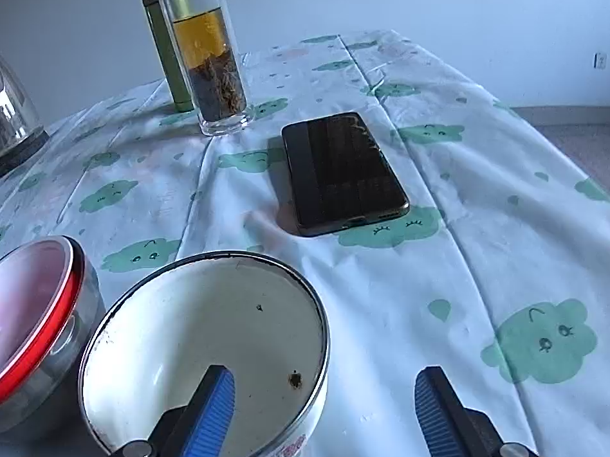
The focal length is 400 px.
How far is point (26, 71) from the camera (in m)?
1.422
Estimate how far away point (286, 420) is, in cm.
16.5
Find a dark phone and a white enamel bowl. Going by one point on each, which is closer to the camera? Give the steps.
Dark phone: at (344, 184), depth ≈ 27.6 cm
White enamel bowl: at (240, 312), depth ≈ 19.1 cm
Comparison: 19.1 < 27.6
Answer: white enamel bowl
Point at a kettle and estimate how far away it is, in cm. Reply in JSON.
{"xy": [15, 137], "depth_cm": 53.2}
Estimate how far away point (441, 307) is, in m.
0.195
